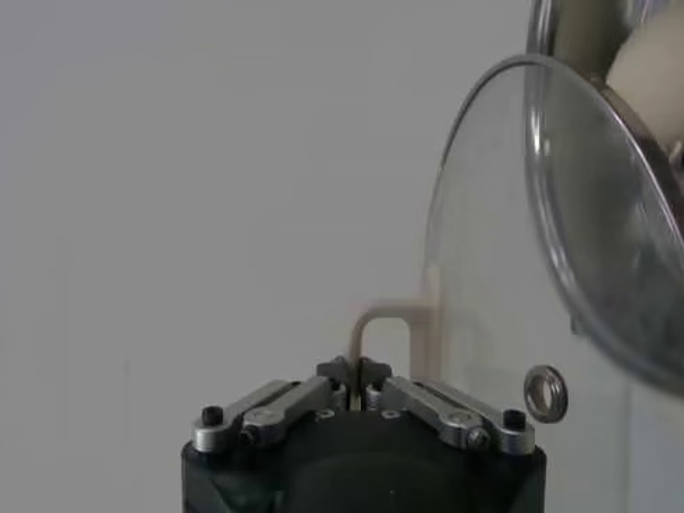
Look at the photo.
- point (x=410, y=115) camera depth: 53 cm
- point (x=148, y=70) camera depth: 51 cm
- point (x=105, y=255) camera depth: 53 cm
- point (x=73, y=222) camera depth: 52 cm
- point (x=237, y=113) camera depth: 52 cm
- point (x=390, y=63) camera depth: 53 cm
